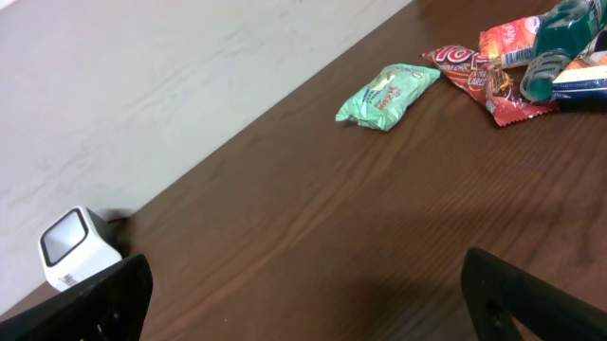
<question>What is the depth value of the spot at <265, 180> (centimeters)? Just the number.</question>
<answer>44.1</answer>
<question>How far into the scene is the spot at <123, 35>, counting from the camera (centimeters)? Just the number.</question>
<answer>47.4</answer>
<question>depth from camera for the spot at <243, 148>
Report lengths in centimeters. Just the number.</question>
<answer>55.5</answer>
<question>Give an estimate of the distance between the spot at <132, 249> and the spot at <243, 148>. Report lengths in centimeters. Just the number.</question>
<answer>24.6</answer>
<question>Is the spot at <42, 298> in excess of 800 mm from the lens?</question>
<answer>No</answer>
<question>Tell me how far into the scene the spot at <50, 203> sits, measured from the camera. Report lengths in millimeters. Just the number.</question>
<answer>527</answer>
